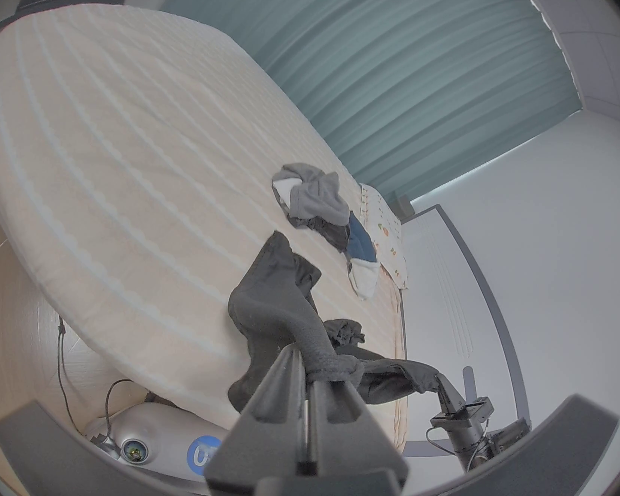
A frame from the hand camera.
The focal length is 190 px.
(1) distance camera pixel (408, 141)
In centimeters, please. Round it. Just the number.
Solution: 136
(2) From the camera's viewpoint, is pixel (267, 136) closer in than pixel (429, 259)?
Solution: yes
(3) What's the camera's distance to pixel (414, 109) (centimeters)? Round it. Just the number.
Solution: 119
